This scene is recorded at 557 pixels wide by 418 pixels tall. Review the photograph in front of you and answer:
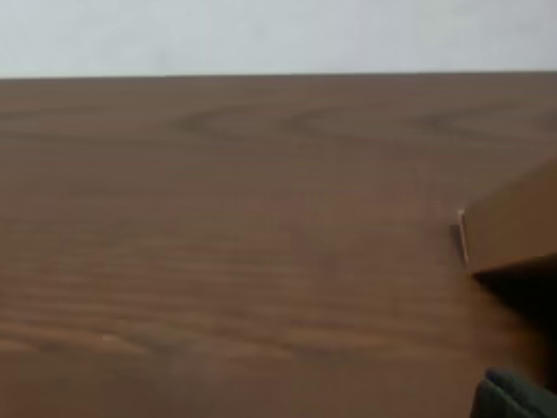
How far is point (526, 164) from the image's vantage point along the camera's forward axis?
19.21 inches

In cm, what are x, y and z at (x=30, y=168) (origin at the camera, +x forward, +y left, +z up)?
(45.9, 18.7, 3.0)

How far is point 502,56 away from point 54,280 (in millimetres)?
456

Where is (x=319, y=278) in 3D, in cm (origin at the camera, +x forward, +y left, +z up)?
(37.4, -2.1, -3.9)

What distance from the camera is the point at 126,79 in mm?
594

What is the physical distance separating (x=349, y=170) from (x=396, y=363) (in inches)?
7.03

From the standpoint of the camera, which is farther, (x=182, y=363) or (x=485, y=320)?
(x=485, y=320)

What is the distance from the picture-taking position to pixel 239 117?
1.760 feet

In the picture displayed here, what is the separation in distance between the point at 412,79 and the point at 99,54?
0.292m

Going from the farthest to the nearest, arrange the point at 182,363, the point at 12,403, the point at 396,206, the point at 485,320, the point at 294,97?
the point at 294,97 > the point at 396,206 > the point at 485,320 > the point at 182,363 > the point at 12,403

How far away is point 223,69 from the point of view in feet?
1.974

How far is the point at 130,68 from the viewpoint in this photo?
59.5 cm

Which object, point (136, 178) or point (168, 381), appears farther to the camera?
point (136, 178)

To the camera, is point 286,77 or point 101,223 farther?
point 286,77

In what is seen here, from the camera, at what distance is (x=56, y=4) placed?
0.554m

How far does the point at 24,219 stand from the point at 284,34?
0.301 meters

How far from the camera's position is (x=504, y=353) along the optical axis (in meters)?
0.338

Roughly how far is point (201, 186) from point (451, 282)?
0.174 m

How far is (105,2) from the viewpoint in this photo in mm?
557

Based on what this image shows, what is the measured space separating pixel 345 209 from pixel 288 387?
0.497ft

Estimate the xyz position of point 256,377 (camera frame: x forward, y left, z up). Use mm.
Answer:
(313, 12, -80)

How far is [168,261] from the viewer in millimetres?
379

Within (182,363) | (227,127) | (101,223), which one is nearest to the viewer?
(182,363)
